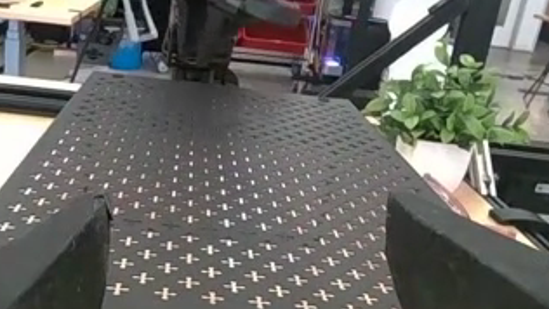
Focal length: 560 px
**Question:** Is the separation between the surface at (162, 191) and the camera under 130 millimeters? Reply YES or NO.
**Answer:** NO.

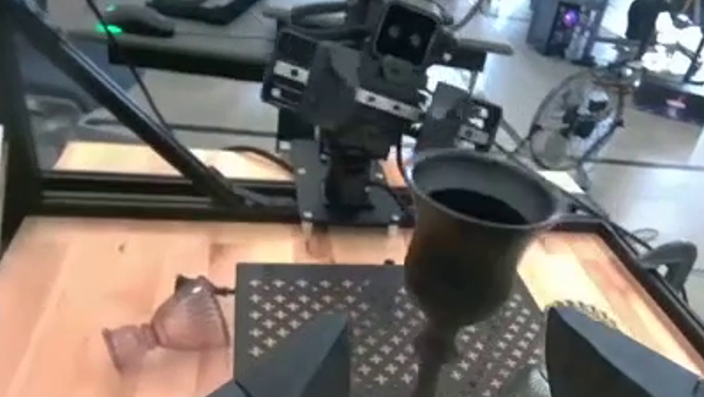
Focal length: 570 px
**Question:** Is the separation between the surface at (332, 237) and the camera under 300 millimeters? Reply YES or NO.
**Answer:** NO.

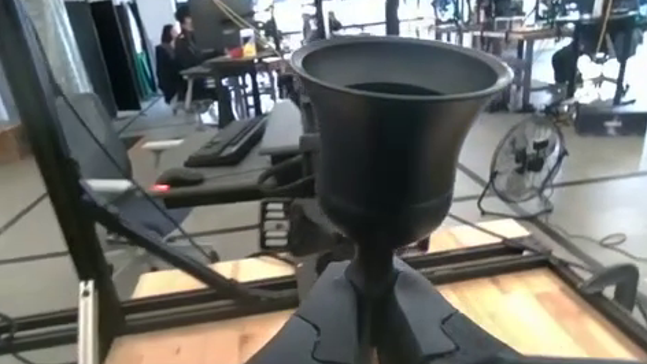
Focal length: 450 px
**Question:** Is the separation between the surface at (522, 8) and the camera under 8000 millimeters? Reply YES or NO.
**Answer:** YES.

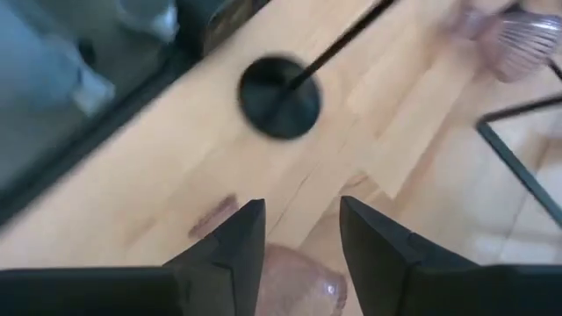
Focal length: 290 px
**Question:** Is the separation between the surface at (32, 240) and the camera under 70 millimeters? Reply YES or NO.
**Answer:** NO.

